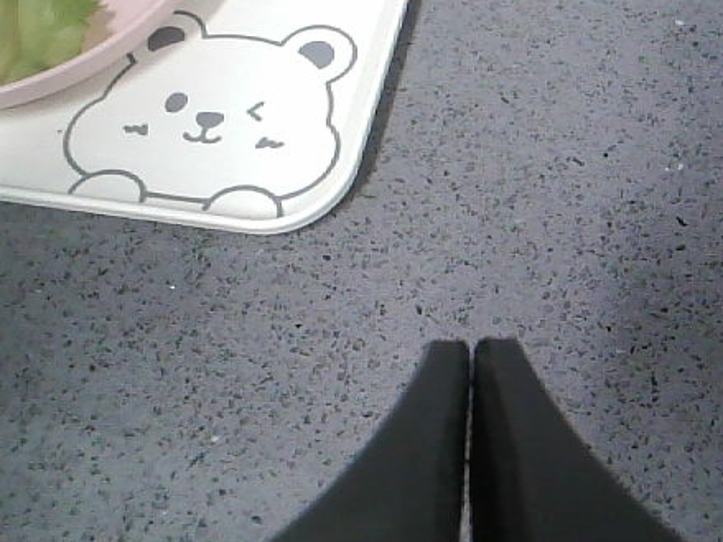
### does the gripper's pointing line pass within 43 mm of the tray at column 231, row 124
Reply YES or NO.
NO

### What distance is the tray at column 231, row 124 from the camera at? (in mm) Just the number.
338

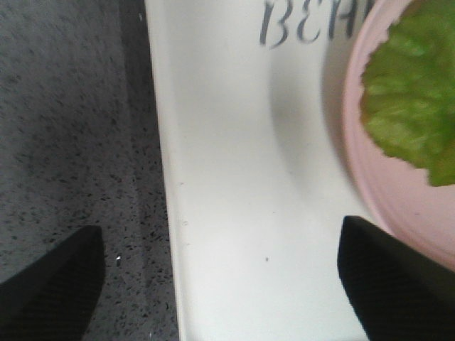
### What distance is the bright green crinkly lettuce leaf from the camera at? (in mm) Just the number.
190

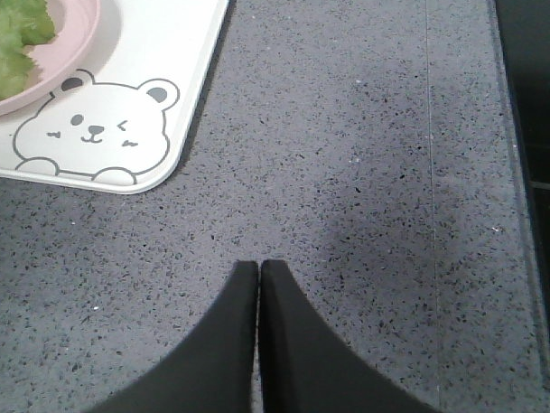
### What distance is the tray at column 109, row 130 from the camera at? (in mm) Just the number.
332

